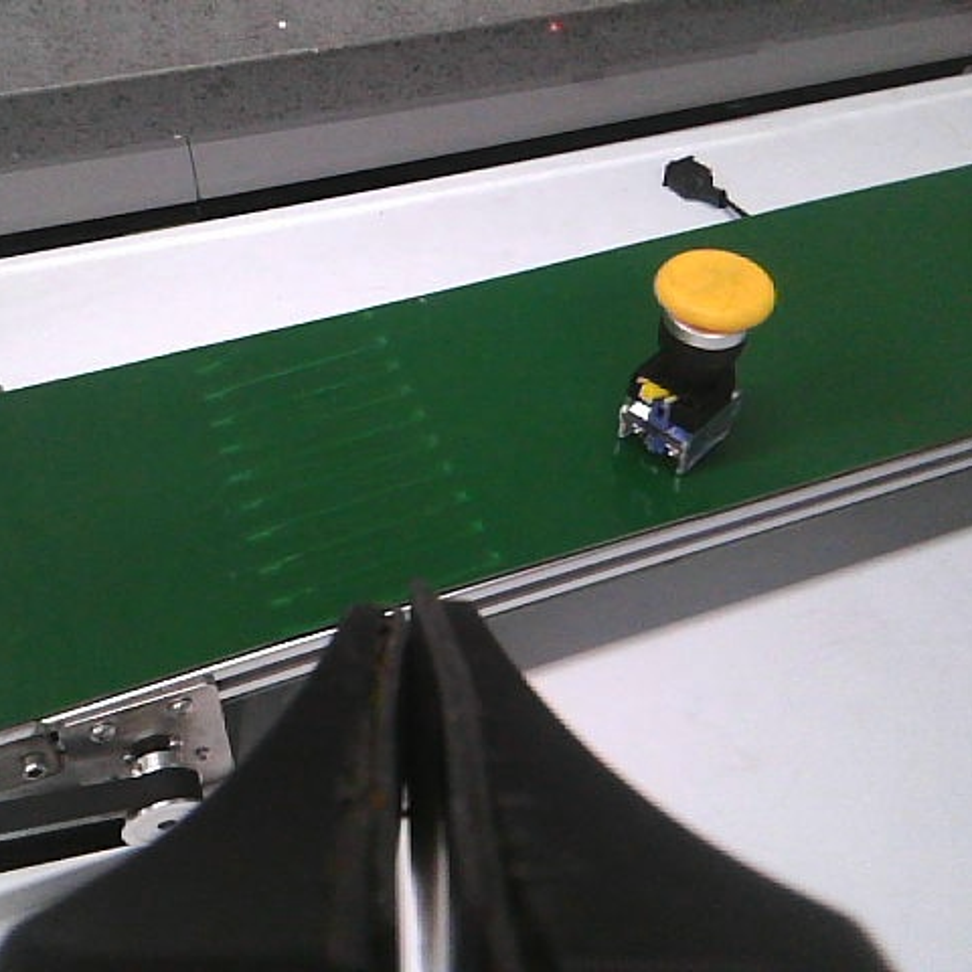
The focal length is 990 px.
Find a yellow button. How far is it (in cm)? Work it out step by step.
Pixel: (717, 292)
Edges: (655, 291), (774, 291)
Size in the image = 774 - 655 = 119 px
Real size ≈ 3.6 cm
Distance from the camera = focal length * real size / size in the image = 990 * 3.6 / 119 = 29.9 cm
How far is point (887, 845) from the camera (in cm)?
34.3
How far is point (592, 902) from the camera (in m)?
0.060
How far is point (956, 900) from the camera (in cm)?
33.1
